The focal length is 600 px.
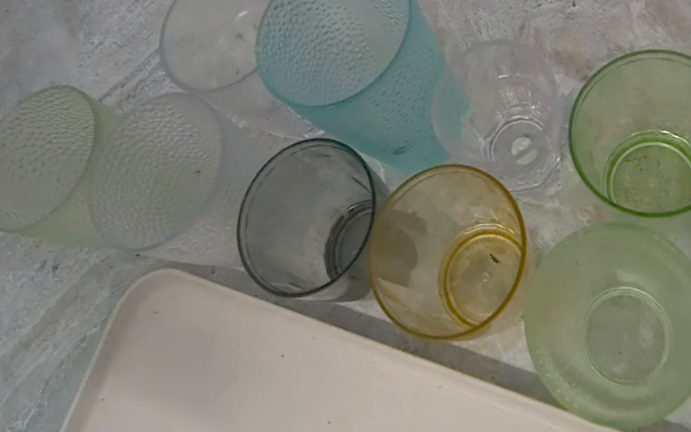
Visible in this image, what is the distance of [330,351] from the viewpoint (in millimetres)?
365

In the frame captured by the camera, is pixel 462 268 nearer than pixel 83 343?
Yes

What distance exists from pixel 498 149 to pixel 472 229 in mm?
48

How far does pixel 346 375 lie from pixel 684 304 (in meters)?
0.196

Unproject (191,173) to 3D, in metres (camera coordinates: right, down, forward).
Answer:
(-0.069, -0.021, 0.319)

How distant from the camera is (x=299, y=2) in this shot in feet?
0.974

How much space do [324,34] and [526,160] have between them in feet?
0.438

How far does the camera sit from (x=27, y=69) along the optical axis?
22.21 inches

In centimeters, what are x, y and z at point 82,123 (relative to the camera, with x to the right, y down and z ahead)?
(-13.2, -4.9, 36.0)

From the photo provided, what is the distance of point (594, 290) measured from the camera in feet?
0.759

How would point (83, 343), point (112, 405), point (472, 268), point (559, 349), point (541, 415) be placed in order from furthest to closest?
1. point (83, 343)
2. point (112, 405)
3. point (472, 268)
4. point (541, 415)
5. point (559, 349)

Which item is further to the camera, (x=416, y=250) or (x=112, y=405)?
(x=112, y=405)

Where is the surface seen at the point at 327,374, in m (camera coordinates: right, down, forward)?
(-0.005, 0.081, 0.362)

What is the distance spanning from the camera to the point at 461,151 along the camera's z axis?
33.1cm

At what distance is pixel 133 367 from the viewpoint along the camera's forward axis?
42.6 centimetres

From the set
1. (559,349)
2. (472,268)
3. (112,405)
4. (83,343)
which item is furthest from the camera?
(83,343)

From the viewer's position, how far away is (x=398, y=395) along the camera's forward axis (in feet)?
1.113

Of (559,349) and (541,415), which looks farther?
(541,415)

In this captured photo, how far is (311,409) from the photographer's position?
36.2cm

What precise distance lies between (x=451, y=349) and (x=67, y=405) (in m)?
0.250

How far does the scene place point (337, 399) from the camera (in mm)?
356

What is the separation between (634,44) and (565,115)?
60 millimetres

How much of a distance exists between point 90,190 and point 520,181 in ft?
0.725
